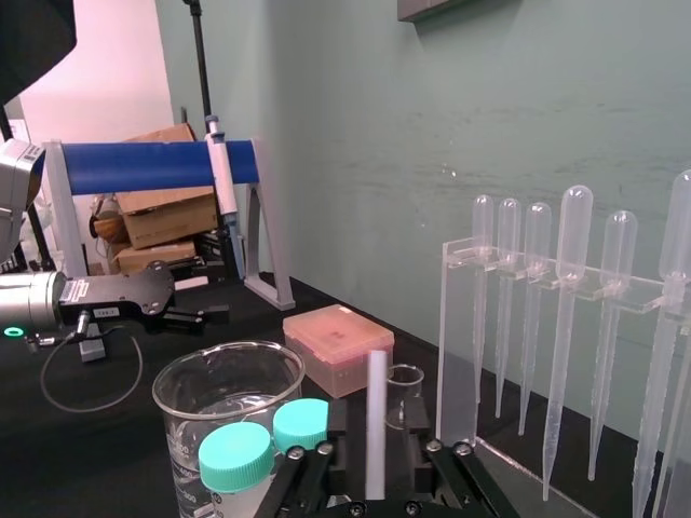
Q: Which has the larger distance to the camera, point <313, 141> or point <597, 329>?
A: point <313, 141>
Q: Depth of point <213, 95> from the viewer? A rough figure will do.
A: 6 feet
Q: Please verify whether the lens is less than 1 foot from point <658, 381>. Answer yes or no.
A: yes
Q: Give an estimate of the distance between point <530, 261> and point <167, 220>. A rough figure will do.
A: 6 feet
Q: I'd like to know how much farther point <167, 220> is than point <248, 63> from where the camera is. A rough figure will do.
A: 1 foot
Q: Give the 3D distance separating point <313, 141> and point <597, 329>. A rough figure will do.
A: 3 feet
